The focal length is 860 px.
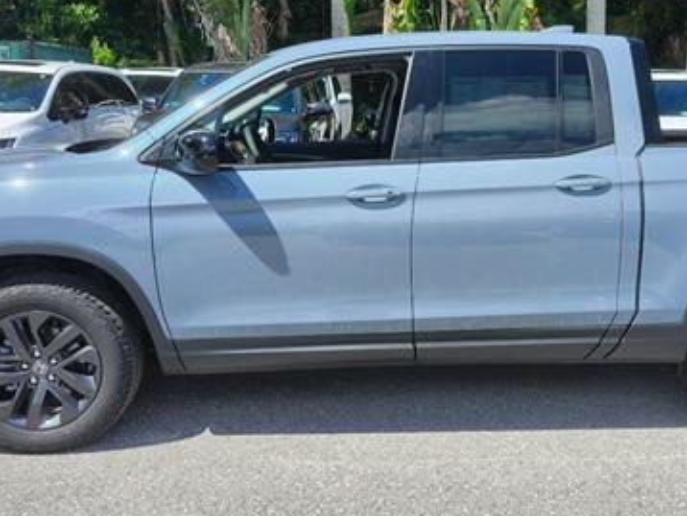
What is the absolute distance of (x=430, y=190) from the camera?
148 inches

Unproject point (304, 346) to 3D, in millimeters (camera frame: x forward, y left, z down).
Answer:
(3911, 170, 394)

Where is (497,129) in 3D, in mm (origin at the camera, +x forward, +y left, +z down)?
(3840, -703, -585)

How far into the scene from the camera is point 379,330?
389 cm

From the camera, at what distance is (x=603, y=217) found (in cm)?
374

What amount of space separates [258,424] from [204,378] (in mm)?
766

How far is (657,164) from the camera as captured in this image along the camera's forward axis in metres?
3.76

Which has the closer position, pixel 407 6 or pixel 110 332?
pixel 110 332

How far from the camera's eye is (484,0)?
17.0 m

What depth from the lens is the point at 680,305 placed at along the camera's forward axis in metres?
3.83

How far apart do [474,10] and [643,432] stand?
44.9ft

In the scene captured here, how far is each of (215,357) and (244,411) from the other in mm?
626

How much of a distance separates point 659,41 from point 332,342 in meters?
23.9

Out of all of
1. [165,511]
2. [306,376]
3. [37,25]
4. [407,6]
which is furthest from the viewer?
[37,25]

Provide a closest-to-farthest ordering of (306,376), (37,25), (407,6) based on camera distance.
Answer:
1. (306,376)
2. (407,6)
3. (37,25)

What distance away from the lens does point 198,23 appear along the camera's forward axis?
21355 millimetres

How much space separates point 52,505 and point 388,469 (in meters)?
1.36

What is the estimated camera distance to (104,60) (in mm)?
21578

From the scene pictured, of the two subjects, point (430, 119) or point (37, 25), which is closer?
point (430, 119)

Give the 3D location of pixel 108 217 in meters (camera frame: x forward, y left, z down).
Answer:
(3.81, 1.00, -0.18)

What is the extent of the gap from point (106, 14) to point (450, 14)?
1138cm

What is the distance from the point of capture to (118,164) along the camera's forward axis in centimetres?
388

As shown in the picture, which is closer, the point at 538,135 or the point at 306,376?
the point at 538,135
